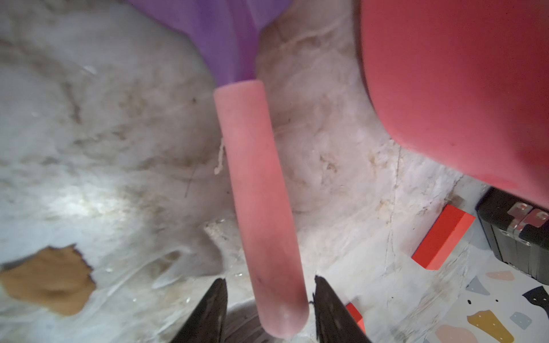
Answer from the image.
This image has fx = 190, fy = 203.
**Along the approach vector, what's the offset from the TCP to the red block at (454, 220), in cm? No need to be exact. Tell me briefly.**
8 centimeters.

**Is the purple hand trowel right of the gripper or left of it? Tell me briefly.**
Confirmed: left.

**How much left-right adjustment before the fingers are lined up with the red block at (454, 220), in cm? No need to be exact. Reply in plain English.**
17 centimeters right to line up with the red block at (454, 220).

**State the up/down offset of the purple hand trowel from the gripper's pointing line in the gripper frame. Answer in cm. No need to be exact. Answer in a sentence.**
Move 10 centimeters up.

